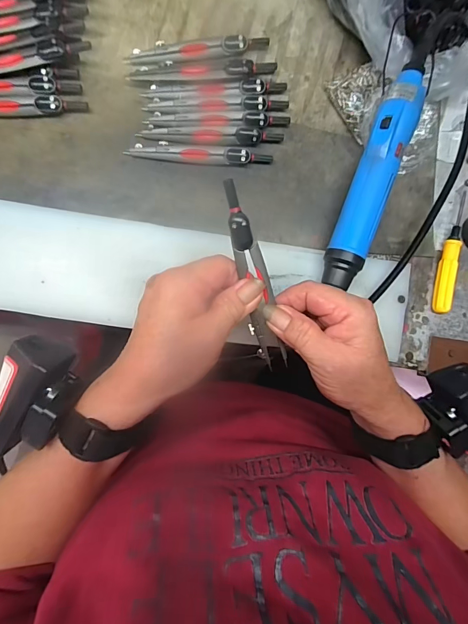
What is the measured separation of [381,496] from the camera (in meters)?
0.241

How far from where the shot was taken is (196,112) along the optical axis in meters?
0.334

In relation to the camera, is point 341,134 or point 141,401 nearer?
point 141,401

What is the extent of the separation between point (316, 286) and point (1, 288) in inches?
10.26

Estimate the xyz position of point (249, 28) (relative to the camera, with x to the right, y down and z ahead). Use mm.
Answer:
(14, -268, 347)

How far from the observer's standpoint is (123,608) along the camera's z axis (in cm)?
17.5

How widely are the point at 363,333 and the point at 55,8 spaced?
0.358 meters

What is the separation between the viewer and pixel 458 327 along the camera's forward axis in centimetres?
35.6

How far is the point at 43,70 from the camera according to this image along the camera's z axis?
0.316 metres

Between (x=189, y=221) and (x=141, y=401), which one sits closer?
(x=141, y=401)

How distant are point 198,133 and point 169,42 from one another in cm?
9.1

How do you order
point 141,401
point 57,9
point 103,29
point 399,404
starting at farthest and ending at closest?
1. point 103,29
2. point 57,9
3. point 399,404
4. point 141,401

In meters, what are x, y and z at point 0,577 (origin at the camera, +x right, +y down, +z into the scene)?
(-0.140, 0.159, 0.220)

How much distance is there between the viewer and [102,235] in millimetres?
323

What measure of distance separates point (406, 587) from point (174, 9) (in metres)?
0.477

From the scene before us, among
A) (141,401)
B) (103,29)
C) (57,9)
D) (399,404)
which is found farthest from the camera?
(103,29)

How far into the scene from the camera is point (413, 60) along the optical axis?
31.5 centimetres

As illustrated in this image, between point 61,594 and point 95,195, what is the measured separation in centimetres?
29.1

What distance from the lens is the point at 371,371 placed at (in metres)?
0.230

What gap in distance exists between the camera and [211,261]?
0.767 feet

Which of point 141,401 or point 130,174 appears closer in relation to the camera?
point 141,401

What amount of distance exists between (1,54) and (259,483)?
401mm

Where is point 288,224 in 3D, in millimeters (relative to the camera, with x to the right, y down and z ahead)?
(51, -83, 346)
